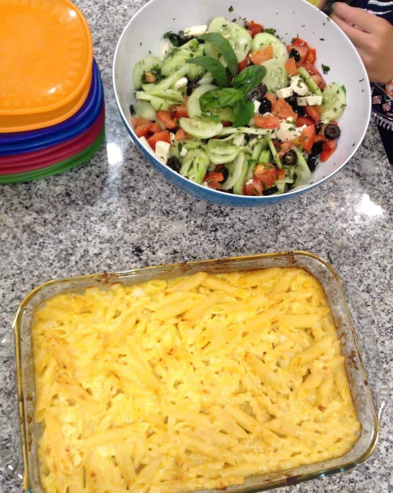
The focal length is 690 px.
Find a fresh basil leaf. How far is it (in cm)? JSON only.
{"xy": [223, 50], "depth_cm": 71.9}
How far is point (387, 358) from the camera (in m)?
0.79
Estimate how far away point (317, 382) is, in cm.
71.5
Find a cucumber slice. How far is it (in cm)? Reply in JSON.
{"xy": [245, 131], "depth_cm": 71.9}
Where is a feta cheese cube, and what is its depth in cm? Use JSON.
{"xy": [288, 131], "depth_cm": 72.5}
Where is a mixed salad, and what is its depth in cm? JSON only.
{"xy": [236, 108], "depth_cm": 70.7}
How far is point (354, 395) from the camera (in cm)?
73.0
